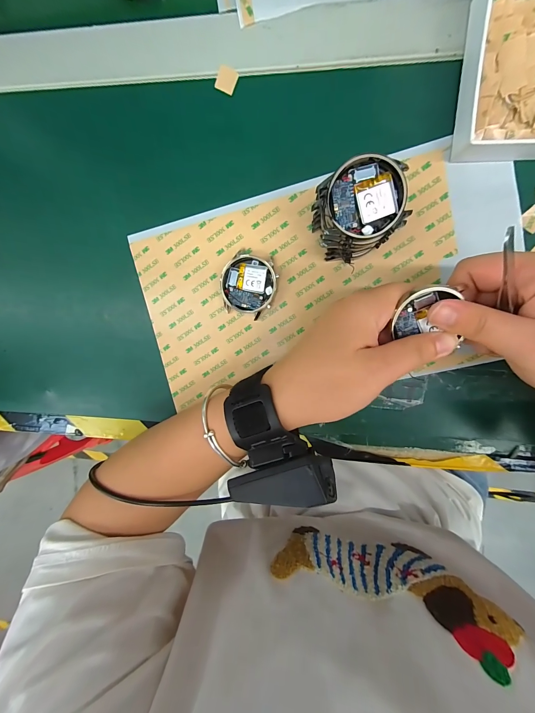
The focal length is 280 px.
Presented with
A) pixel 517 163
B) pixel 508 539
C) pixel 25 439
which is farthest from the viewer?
pixel 508 539

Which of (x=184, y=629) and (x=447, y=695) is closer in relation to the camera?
(x=447, y=695)

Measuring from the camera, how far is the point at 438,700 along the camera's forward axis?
0.16 m

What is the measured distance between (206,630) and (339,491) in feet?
0.62

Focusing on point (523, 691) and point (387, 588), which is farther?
point (387, 588)

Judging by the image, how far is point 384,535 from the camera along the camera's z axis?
0.920 ft

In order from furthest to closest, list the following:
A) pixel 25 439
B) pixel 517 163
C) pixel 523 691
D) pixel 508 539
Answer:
pixel 508 539
pixel 25 439
pixel 517 163
pixel 523 691

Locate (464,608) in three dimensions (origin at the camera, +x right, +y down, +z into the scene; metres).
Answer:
(0.136, 0.173, 0.196)

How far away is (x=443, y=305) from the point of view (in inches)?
6.29

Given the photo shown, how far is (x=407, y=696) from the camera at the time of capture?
15.9 cm

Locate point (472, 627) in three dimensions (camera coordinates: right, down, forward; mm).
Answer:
(132, 174, 183)

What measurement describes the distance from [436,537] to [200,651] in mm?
228

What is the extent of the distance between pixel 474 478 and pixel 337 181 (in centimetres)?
43.7

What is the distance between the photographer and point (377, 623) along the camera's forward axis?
0.635 feet

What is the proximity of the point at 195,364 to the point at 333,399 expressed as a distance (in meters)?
0.14

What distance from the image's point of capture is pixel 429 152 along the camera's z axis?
0.21 m

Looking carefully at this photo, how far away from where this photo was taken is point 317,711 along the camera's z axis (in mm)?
148

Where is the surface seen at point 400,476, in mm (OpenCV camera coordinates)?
(165, 149, 354)

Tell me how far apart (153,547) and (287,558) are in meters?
0.10

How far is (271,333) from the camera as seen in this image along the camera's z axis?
242mm

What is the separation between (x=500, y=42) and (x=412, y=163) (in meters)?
0.08

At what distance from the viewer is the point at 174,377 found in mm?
256

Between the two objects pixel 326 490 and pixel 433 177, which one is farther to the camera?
pixel 433 177
